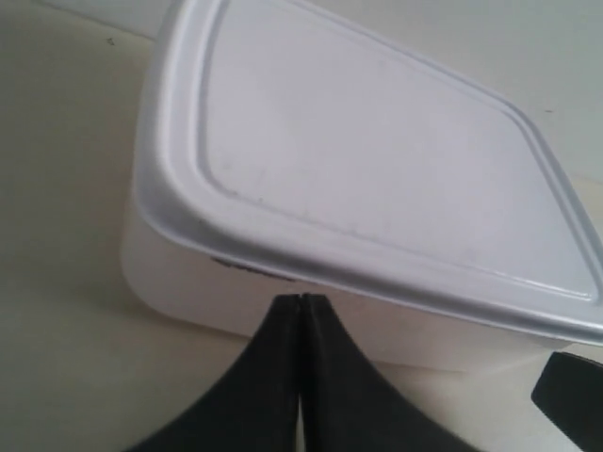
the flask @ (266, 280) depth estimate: can't see any flask
measured depth of the container @ (376, 160): 14 cm
lens-to-surface at (178, 309) distance: 15 cm
